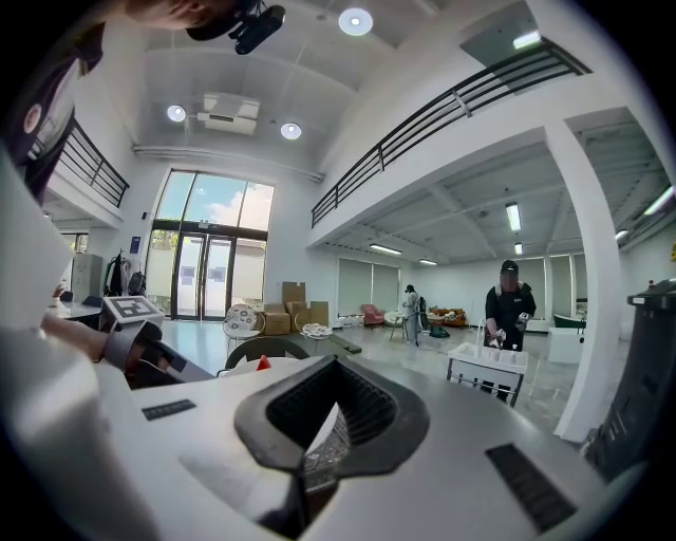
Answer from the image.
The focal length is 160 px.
> From the camera, how far is point 266,134 in meters?
About 3.10 metres.
> From the camera, how far is point 445,331 in meters?
About 3.50 metres.
> From the camera, how far is point 444,318 in meters?
About 4.31 metres.
